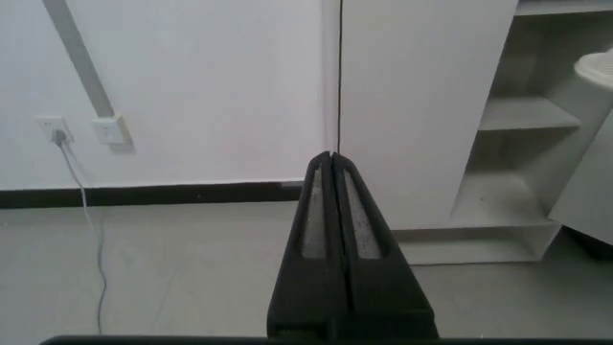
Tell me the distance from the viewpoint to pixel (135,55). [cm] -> 65.1 cm
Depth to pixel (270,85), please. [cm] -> 68.6 cm
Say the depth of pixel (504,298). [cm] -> 64.2 cm
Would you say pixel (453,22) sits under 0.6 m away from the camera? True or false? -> True
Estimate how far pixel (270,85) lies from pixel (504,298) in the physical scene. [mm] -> 679 mm
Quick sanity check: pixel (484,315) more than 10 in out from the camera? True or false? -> True
